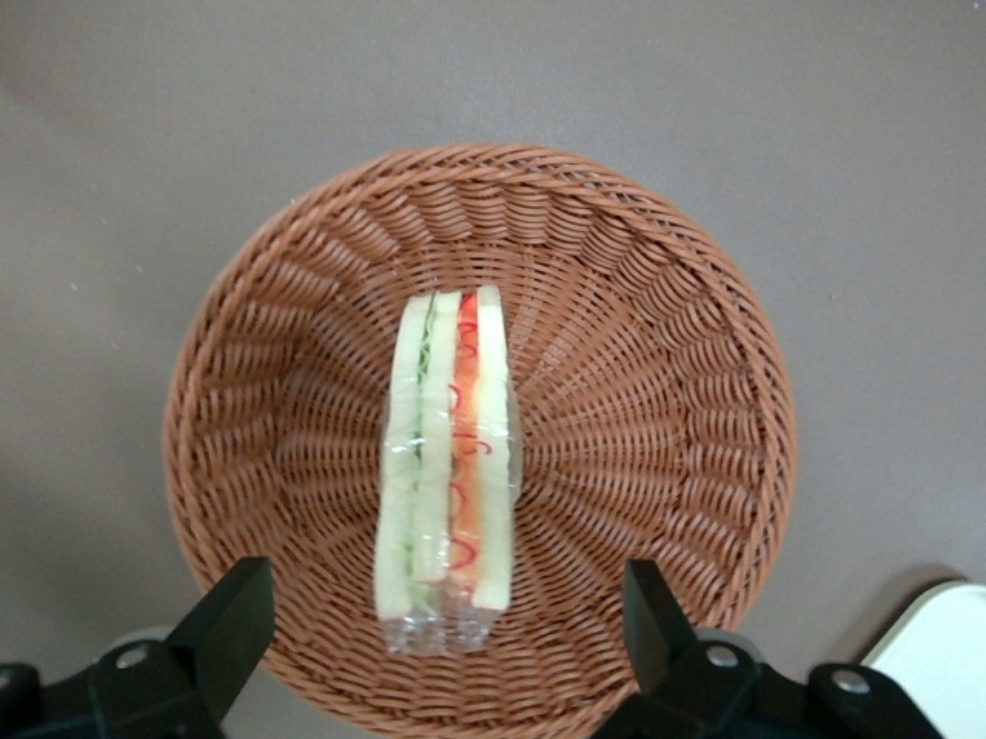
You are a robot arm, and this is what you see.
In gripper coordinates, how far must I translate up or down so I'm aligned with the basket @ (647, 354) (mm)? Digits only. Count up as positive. 39
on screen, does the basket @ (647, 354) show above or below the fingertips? above
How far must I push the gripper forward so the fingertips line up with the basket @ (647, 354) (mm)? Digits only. 157
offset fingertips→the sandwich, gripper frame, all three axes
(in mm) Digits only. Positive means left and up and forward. (7, 5, 69)
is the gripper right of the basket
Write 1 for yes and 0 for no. 0
